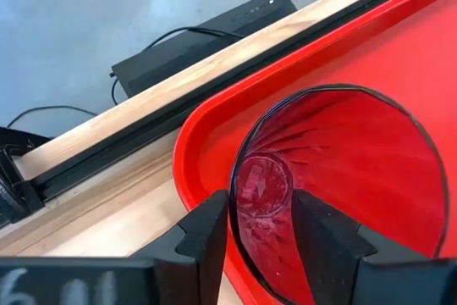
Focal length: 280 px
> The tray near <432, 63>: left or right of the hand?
right
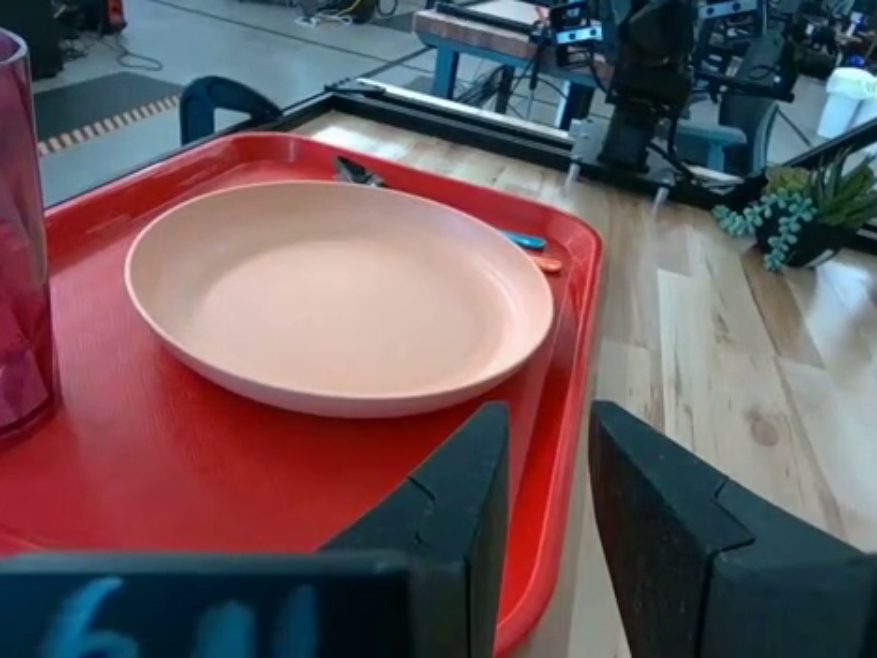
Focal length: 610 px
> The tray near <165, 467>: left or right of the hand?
left
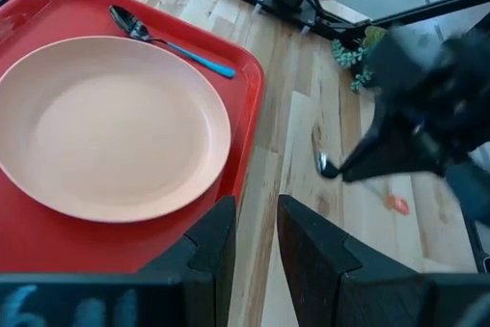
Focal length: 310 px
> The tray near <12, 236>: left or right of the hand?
left
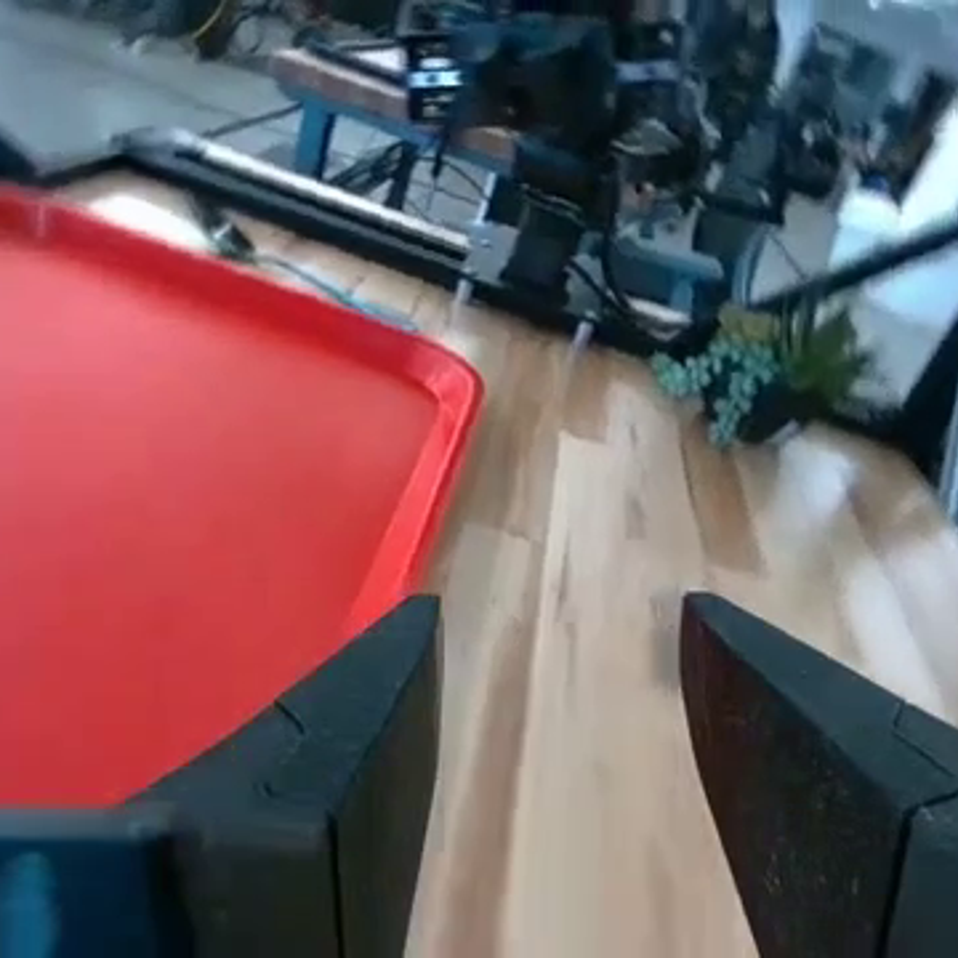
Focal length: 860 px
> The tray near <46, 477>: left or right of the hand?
left
